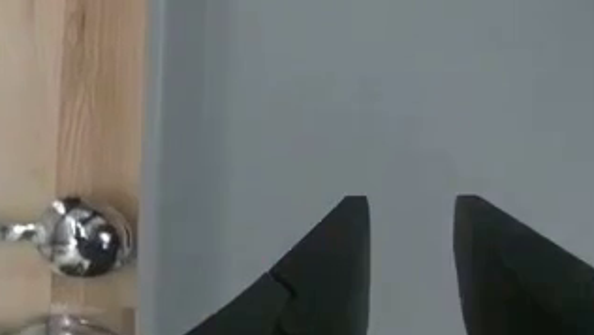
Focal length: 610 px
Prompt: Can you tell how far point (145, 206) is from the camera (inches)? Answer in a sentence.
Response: The camera is 10.9 inches from point (145, 206).

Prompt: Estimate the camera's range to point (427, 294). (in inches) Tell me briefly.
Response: Close to 11.0 inches.

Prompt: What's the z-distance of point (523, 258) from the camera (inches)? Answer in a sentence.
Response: Point (523, 258) sits about 3.1 inches away.

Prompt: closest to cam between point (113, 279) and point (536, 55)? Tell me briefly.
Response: Looks like point (536, 55).

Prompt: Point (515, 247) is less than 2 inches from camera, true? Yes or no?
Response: no

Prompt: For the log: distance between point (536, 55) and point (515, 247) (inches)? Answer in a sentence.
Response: I get 8.2 inches.

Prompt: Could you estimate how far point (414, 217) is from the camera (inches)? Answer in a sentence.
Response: The camera is 11.0 inches from point (414, 217).

